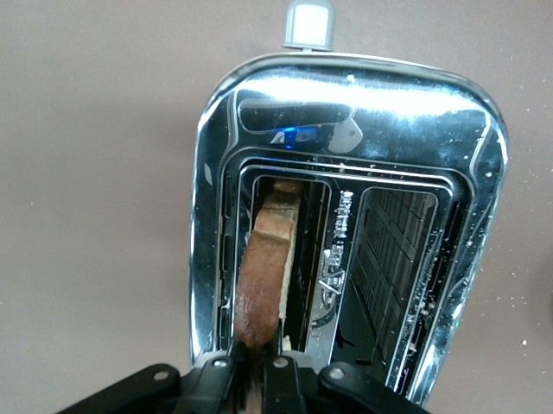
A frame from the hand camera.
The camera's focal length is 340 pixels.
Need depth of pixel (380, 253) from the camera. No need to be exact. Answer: I'd estimate 9 inches.
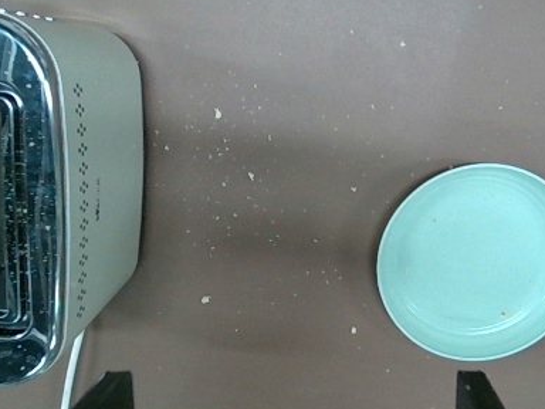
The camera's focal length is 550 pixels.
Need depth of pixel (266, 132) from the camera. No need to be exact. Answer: I'd estimate 20 inches.
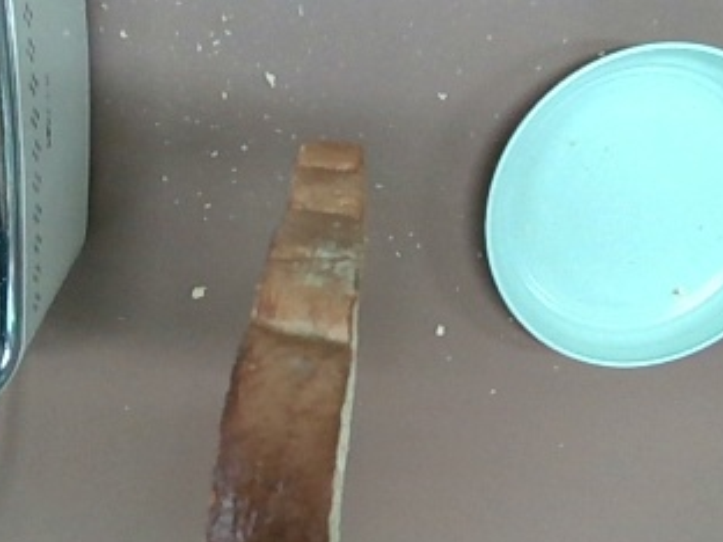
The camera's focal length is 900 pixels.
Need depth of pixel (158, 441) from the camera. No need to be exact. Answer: I'd estimate 22 inches.
